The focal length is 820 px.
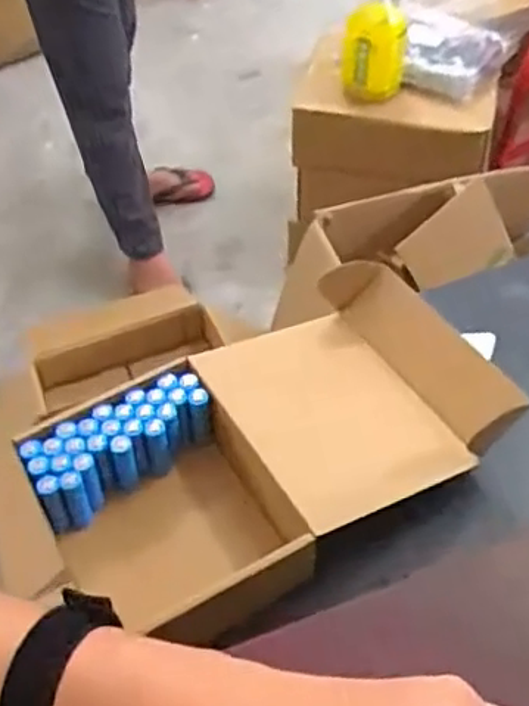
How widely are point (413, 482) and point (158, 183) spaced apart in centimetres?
147.1

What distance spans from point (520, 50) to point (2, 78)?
1308mm

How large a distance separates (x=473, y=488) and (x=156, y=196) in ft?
4.648

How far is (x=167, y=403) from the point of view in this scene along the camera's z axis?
560 millimetres

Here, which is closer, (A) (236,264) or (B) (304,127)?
(B) (304,127)

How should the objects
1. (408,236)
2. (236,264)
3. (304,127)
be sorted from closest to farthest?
1. (408,236)
2. (304,127)
3. (236,264)

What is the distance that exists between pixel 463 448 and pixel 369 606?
190mm

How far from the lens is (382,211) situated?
1.214m

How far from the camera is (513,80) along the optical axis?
64.24 inches

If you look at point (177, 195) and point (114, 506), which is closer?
point (114, 506)

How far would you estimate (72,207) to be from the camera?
69.42 inches

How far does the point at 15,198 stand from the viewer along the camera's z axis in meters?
1.777

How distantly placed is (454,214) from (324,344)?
0.587 m

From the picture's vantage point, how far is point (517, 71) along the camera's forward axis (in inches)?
62.44

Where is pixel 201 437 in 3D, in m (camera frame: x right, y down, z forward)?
(-0.044, 0.058, 0.571)

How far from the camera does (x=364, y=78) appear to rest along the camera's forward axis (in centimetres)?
145.8

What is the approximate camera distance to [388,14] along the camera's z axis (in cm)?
139.8

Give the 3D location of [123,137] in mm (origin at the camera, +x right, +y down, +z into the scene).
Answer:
(-269, -408, 1519)

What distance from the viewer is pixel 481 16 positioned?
1692 mm

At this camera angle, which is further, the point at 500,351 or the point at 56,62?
the point at 56,62

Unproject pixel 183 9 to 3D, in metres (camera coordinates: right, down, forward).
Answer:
(-0.254, -1.080, 2.493)

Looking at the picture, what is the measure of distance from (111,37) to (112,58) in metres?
0.039

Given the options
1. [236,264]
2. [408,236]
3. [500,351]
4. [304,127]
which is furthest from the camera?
[236,264]
